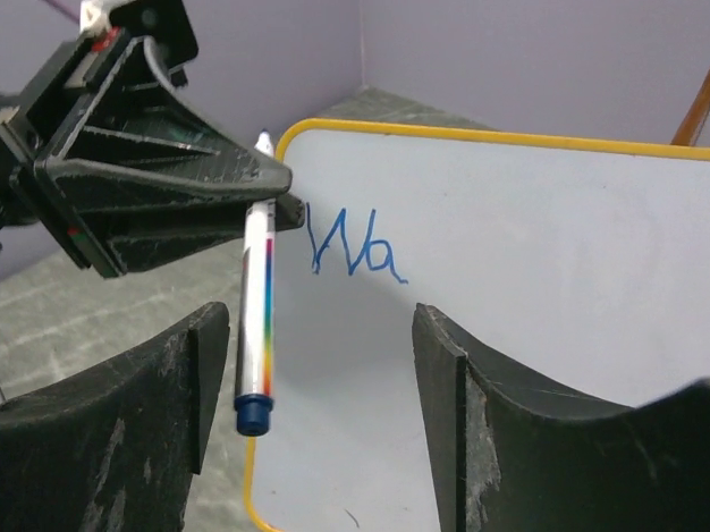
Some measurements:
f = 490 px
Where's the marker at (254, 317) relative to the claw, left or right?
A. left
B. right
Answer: A
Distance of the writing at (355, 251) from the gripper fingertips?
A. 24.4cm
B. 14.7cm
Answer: B
